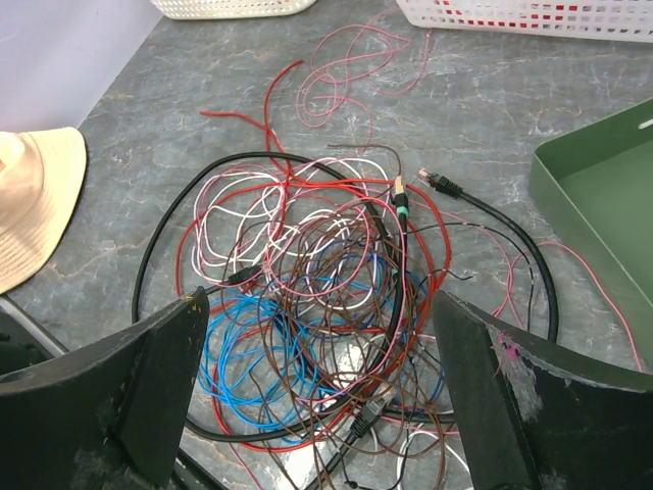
[request] What's the distance to pixel column 26, row 260 from the camera position?
[reply] 50.8 centimetres
[request] Estimate the camera's range to pixel column 67, row 242.
[reply] 51.7 centimetres
[request] Find the depth of pixel column 495, row 221.
[reply] 34.3 centimetres
[request] Is the distance from the camera to pixel column 432, row 36 smaller than the distance from the camera to pixel column 201, row 429?
[reply] No
[request] From this vantage point, how far off is pixel column 196, row 418?
[reply] 36.0 centimetres
[request] What is the Euclidean distance between pixel column 26, row 260 and pixel column 201, row 429?
[reply] 35.1 centimetres
[request] Please tell me the depth of pixel column 459, row 233 as seen from the camera.
[reply] 34.9 centimetres
